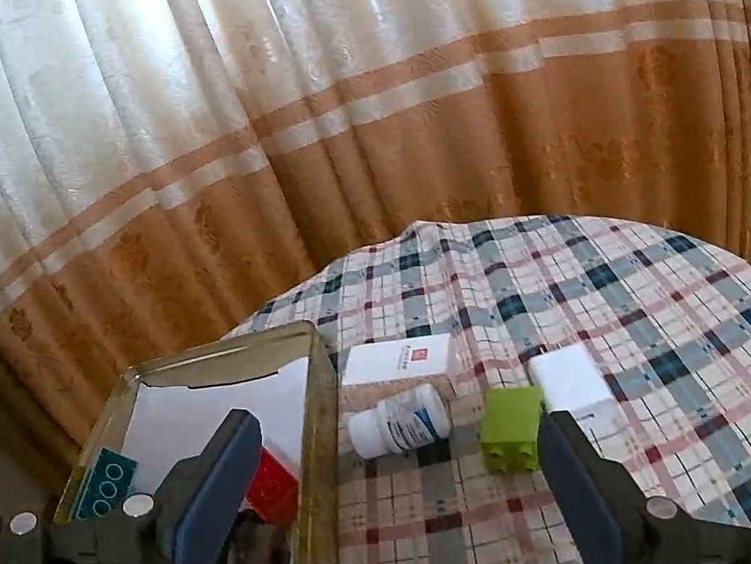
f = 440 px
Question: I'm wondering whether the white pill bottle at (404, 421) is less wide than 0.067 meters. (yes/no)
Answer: Yes.

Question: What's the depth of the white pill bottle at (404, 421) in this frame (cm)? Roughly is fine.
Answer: ~25 centimeters.

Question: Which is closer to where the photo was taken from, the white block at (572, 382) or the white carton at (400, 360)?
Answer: The white block.

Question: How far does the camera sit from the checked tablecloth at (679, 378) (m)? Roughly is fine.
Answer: ~0.23 meters.

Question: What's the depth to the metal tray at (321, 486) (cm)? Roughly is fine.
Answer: ~23 centimeters.

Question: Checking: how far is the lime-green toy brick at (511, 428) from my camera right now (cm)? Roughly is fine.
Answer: ~22 centimeters.

